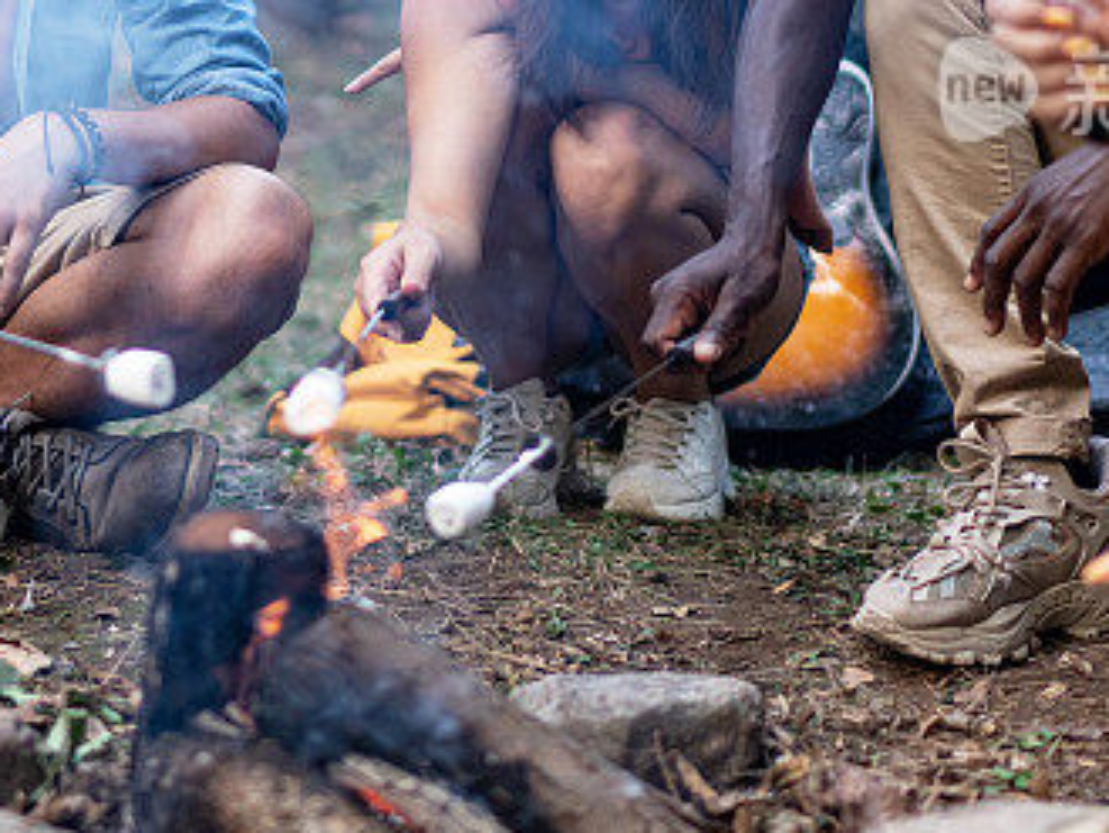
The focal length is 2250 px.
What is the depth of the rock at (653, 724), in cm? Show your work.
Endpoints: (512, 699), (764, 707)
Physical span ≈ 24.0 cm
Apparent span = √((764 - 512)² + (707 - 699)²) = 252 px
Depth = focal length × physical span / apparent span = 2250 × 24.0 / 252 = 214.3 cm
